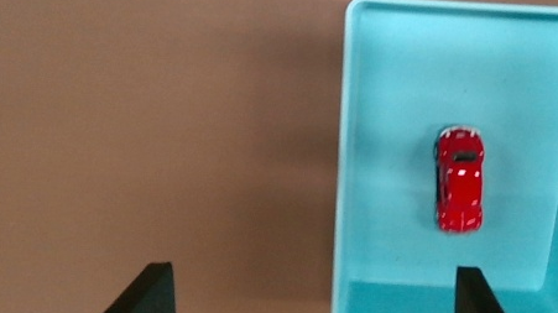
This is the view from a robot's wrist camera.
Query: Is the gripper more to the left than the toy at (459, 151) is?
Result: Yes.
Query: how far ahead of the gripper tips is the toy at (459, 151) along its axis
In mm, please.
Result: 290
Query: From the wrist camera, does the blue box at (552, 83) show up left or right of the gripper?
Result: right
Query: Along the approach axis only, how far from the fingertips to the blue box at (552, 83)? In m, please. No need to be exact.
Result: 0.31
